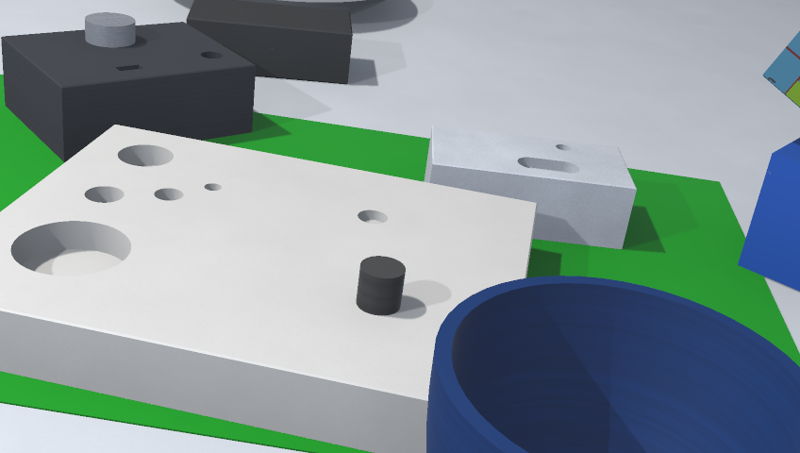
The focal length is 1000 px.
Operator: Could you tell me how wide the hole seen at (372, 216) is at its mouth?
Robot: 0.4 in
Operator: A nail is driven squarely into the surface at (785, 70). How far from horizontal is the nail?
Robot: 0 deg
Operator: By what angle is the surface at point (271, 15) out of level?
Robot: 0 deg
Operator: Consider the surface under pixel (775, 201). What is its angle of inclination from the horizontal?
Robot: 90 deg
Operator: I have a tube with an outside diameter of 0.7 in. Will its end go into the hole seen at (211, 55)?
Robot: No
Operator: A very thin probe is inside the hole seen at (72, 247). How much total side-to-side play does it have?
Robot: 1.3 in
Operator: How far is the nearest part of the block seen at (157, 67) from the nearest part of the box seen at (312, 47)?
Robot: 0.9 in
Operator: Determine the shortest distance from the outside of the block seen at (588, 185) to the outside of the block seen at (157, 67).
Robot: 3.3 in
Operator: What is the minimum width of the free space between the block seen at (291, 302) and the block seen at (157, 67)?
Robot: 0.6 in
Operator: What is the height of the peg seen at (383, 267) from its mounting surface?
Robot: 0.5 in
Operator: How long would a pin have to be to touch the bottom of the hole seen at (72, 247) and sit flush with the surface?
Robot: 0.4 in
